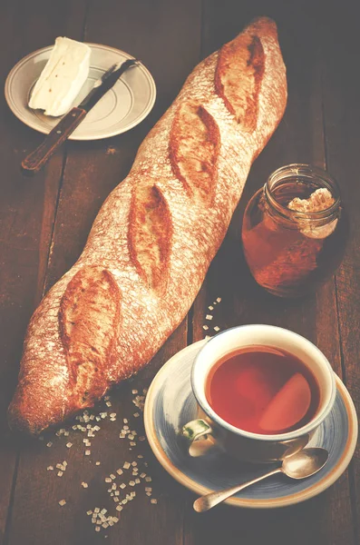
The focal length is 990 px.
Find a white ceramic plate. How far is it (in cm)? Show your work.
Pixel: (108, 107)
Endpoints: (4, 89), (153, 98)
Size in pixels = √((153 - 4)² + (98 - 89)²) = 149 px
Actual size ≈ 14.3 cm
Distance from the camera = focal length · actual size / size in pixels = 990 · 14.3 / 149 = 95.0 cm
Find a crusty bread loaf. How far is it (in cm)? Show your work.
Pixel: (154, 232)
Endpoints: (34, 432), (274, 25)
Size in pixels = √((274 - 34)² + (432 - 25)²) = 472 px
Actual size ≈ 37.7 cm
Distance from the camera = focal length · actual size / size in pixels = 990 · 37.7 / 472 = 79.1 cm
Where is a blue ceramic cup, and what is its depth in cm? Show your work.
Pixel: (242, 439)
Endpoints: (191, 455), (311, 342)
Size in pixels = √((311 - 191)² + (455 - 342)²) = 165 px
Actual size ≈ 10.9 cm
Distance from the camera = focal length · actual size / size in pixels = 990 · 10.9 / 165 = 65.4 cm
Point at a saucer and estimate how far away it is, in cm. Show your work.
Pixel: (226, 468)
Endpoints: (144, 417), (344, 470)
Size in pixels = √((344 - 144)² + (470 - 417)²) = 207 px
Actual size ≈ 14.2 cm
Distance from the camera = focal length · actual size / size in pixels = 990 · 14.2 / 207 = 67.9 cm
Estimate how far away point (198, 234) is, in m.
0.80
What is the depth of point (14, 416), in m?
0.70
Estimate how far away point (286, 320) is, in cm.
81.0
